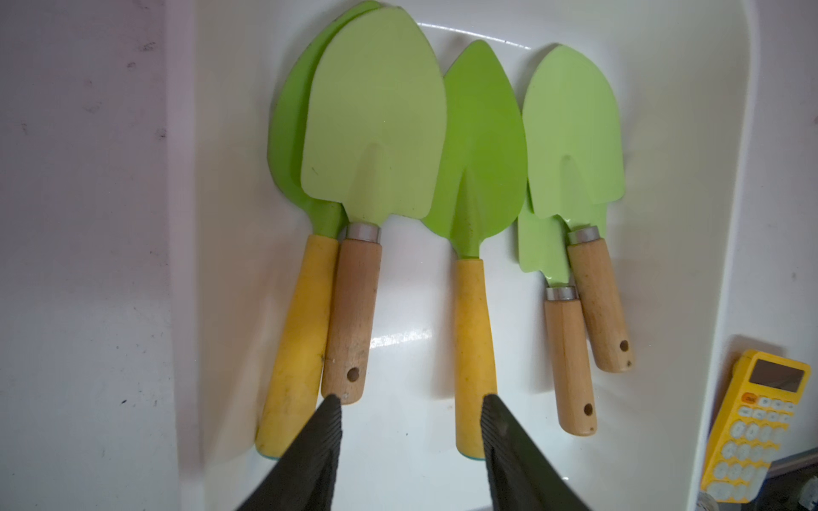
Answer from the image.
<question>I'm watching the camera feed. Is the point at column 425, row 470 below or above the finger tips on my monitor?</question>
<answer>Below.</answer>
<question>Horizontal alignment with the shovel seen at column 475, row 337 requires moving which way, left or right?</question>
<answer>Right.</answer>
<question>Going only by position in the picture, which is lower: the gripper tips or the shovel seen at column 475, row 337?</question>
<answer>The gripper tips.</answer>
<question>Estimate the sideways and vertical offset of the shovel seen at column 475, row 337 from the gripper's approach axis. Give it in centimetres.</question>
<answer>Right by 3.7 centimetres, down by 2.4 centimetres.</answer>
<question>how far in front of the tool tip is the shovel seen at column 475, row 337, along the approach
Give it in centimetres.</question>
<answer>6.0 centimetres.</answer>
